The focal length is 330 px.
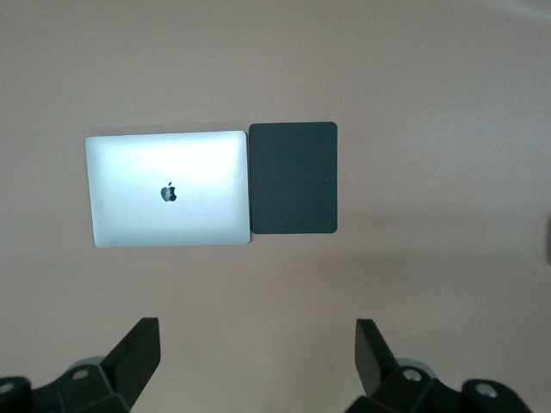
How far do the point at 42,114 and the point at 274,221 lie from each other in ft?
1.578

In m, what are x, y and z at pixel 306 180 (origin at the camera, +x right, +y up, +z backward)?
(0.054, 0.056, -0.627)

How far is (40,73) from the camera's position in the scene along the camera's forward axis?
61.5cm

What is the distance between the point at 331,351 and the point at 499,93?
1.918 feet

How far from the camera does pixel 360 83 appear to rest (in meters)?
0.610

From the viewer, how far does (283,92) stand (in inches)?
24.12

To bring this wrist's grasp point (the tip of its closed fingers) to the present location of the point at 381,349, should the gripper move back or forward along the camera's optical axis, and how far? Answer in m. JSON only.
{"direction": "back", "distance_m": 0.043}

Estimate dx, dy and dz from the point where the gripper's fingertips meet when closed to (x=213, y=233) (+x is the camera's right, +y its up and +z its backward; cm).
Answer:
(-11.4, 1.8, -47.3)

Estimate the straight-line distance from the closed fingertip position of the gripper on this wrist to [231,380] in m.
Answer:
0.588

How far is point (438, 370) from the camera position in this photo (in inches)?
26.14

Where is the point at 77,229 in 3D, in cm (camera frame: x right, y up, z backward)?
(-39.1, -3.7, -64.4)

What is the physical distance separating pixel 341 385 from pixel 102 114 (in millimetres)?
704

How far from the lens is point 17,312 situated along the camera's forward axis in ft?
2.176

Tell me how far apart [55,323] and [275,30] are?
711mm

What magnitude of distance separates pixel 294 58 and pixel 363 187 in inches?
10.54

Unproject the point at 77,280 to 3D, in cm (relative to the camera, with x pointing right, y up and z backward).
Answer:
(-39.6, -13.8, -65.5)

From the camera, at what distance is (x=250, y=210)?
0.634 m

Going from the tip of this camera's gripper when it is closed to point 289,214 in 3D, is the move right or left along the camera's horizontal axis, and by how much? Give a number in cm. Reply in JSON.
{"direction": "right", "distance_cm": 3.2}

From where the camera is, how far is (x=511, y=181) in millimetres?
625

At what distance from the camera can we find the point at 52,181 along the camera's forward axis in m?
0.635

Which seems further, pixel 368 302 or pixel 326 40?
pixel 368 302

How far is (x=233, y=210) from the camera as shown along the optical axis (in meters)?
0.631

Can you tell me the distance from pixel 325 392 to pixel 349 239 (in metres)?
0.318
